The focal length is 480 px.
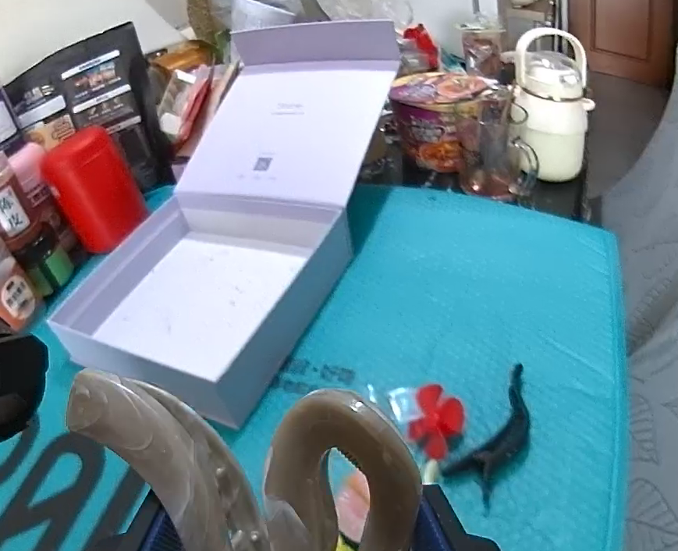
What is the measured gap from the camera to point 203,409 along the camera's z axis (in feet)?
1.166

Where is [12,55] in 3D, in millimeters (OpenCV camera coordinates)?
(-481, -371, 561)

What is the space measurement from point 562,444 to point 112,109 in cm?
65.1

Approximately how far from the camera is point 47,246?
526 mm

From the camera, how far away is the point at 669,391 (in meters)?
0.393

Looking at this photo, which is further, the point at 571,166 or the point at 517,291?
the point at 571,166

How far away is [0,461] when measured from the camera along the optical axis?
1.141 feet

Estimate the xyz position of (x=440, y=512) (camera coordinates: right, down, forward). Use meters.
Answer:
(0.022, 0.049, 0.090)

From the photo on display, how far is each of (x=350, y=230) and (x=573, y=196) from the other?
299 millimetres

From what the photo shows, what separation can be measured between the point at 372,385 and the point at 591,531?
20.1 cm

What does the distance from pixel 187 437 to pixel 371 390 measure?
278 millimetres

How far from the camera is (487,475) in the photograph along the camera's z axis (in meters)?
0.289

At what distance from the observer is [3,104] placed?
0.493 metres

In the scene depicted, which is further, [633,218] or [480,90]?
[633,218]

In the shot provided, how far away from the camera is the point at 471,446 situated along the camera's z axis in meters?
0.318

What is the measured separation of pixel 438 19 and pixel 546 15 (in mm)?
895

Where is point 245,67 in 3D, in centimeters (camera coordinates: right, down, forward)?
(-12.2, -29.6, 62.1)

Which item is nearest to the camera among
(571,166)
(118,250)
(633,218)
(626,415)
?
(626,415)

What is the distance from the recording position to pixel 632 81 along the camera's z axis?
3.085 meters

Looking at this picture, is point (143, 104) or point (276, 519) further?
point (143, 104)

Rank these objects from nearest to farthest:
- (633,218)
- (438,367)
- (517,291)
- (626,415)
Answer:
(626,415) < (438,367) < (517,291) < (633,218)

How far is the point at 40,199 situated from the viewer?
54.8cm

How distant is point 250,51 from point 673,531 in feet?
2.359
